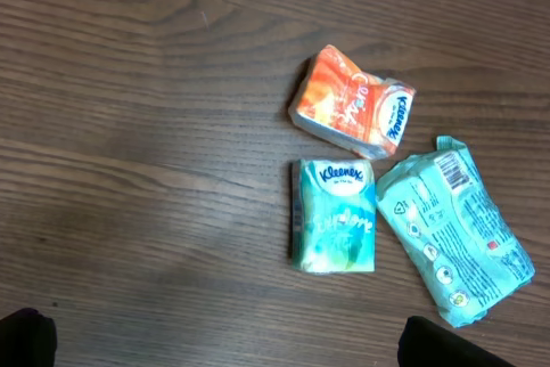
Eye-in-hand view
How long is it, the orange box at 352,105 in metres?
0.075 m.
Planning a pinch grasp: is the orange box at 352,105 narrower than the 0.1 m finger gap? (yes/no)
Yes.
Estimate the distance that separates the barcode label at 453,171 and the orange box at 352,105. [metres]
0.088 m.
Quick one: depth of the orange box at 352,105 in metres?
0.240 m.
